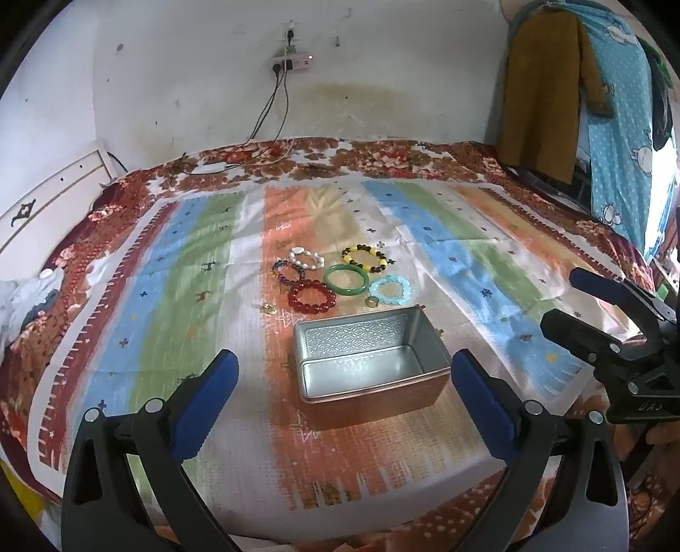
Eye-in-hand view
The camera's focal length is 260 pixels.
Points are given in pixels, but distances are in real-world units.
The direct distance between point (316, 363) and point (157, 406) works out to 24.1 centimetres.
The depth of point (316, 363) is 29.6 centimetres.
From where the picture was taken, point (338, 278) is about 43.2 centimetres away.
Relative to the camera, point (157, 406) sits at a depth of 6.3 centimetres.
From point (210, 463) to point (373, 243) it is 45.6 centimetres.
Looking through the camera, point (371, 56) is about 83.9 centimetres away.
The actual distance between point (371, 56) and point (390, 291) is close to 110.1 centimetres.
